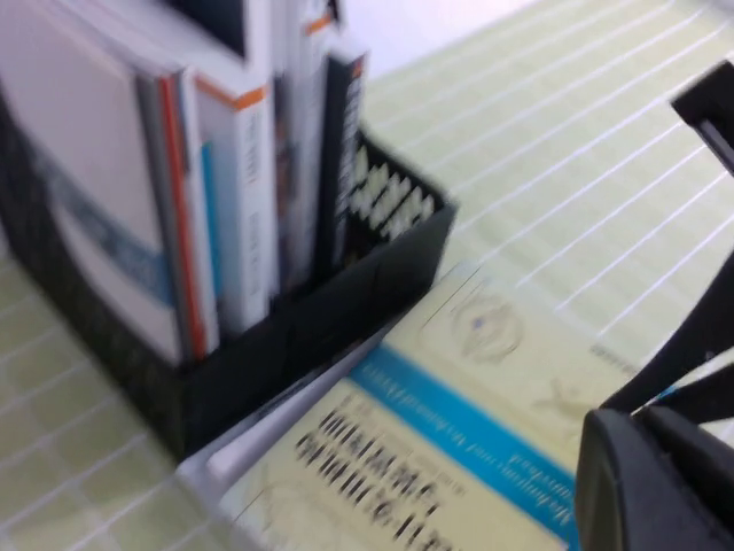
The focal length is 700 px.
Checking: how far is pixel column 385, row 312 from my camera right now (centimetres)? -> 54.5
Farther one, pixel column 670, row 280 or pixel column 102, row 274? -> pixel column 670, row 280
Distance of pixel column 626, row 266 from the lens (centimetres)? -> 64.8
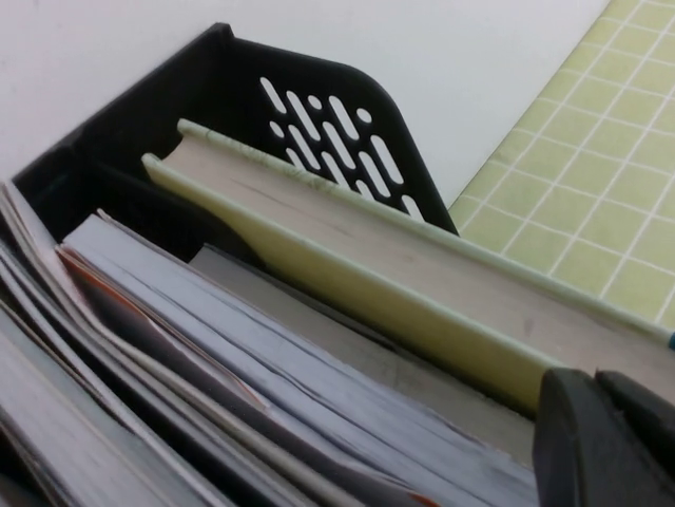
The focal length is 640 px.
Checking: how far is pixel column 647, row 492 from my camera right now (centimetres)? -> 7.7
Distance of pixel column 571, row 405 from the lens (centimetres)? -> 10.0
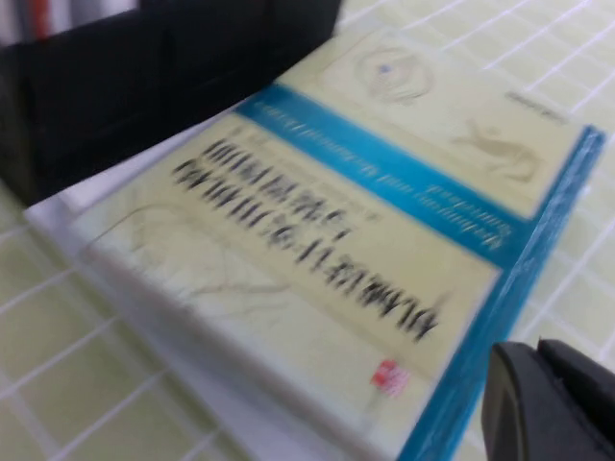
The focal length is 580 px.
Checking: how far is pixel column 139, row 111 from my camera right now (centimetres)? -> 34.1
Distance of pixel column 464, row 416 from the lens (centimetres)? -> 24.7
